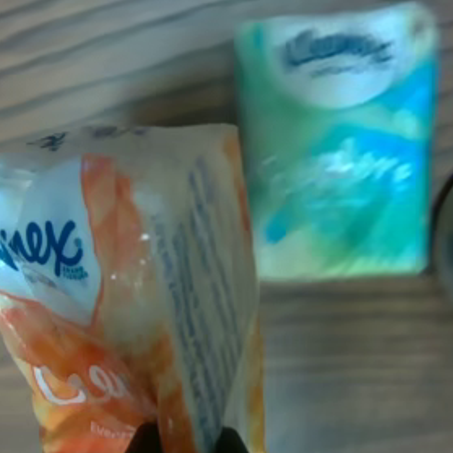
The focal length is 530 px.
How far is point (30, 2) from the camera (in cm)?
16.5
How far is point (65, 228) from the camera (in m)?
0.080
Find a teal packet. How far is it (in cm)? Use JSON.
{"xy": [335, 70], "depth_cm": 13.5}
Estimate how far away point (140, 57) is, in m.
0.168
